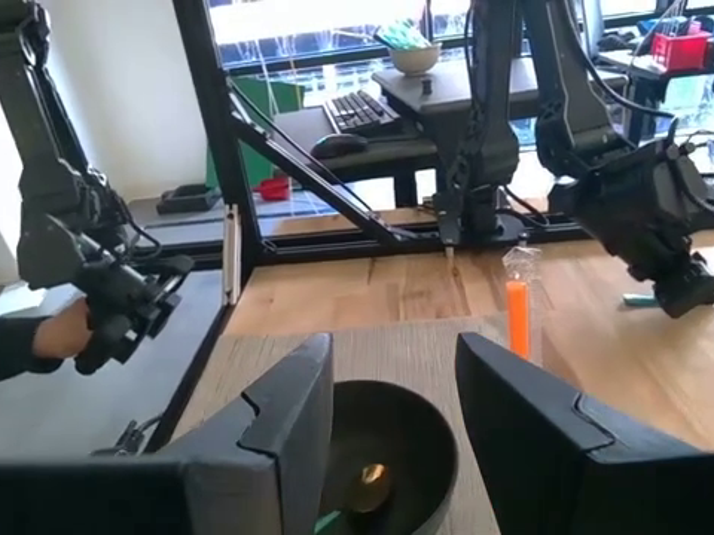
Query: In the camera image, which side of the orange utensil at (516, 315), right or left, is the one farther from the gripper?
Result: right
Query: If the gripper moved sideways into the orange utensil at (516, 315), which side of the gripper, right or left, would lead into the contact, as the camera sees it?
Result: right
